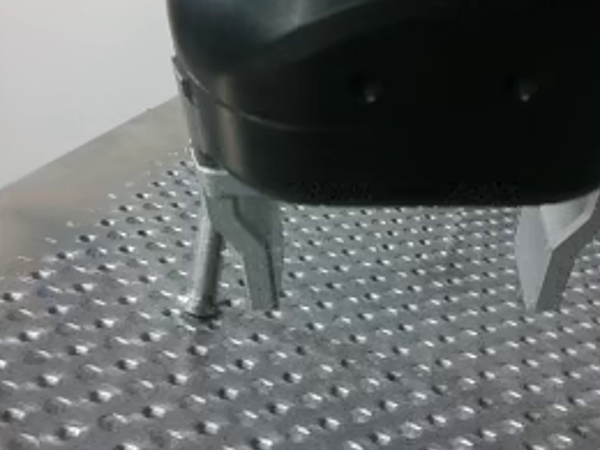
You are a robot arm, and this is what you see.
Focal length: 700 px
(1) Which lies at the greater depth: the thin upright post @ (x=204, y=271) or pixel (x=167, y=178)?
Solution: pixel (x=167, y=178)
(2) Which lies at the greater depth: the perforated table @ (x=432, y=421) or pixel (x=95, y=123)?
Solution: pixel (x=95, y=123)
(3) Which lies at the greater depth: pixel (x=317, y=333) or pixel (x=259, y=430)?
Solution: pixel (x=317, y=333)
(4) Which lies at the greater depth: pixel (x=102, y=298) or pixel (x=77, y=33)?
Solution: pixel (x=77, y=33)
